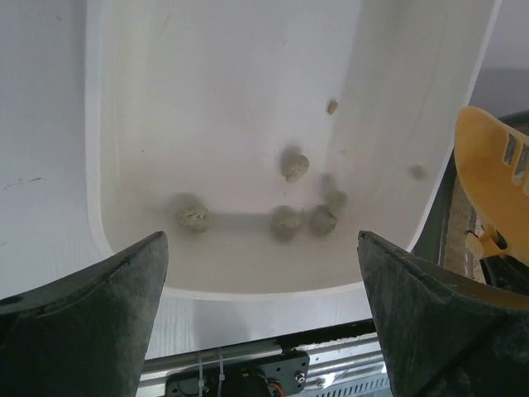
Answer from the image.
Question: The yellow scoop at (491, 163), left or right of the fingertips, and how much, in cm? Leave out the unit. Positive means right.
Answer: +18

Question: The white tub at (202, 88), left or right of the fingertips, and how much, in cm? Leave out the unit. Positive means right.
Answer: -6

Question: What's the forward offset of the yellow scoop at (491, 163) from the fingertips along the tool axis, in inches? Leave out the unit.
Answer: 4

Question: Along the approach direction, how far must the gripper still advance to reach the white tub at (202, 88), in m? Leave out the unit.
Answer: 0.20

